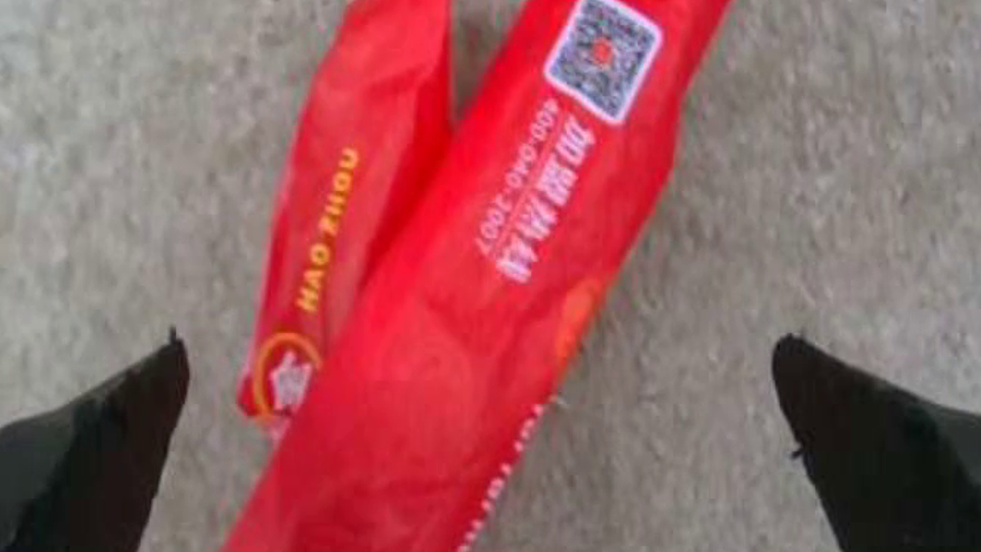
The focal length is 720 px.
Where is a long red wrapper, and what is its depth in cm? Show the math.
Position in the image: (425, 428)
Endpoints: (342, 327), (539, 418)
Size in the image = sqrt((539 - 342)**2 + (418 - 327)**2) = 217 px
True size ~ 4.6 cm
Depth = focal length * true size / size in the image = 720 * 4.6 / 217 = 15.3 cm
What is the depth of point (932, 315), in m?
0.18
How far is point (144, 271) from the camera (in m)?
0.20
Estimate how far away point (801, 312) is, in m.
0.18
